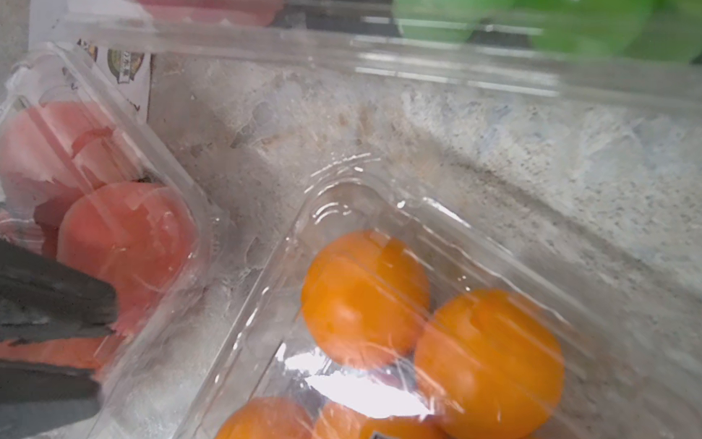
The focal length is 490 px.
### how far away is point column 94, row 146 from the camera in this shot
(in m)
0.157 m

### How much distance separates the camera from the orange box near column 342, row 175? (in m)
0.152 m

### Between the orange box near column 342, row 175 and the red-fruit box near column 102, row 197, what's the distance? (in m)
0.073 m

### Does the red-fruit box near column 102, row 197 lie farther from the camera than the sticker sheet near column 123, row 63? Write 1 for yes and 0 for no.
0

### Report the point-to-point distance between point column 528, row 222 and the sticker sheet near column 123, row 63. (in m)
0.165 m

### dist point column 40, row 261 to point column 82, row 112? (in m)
0.063 m

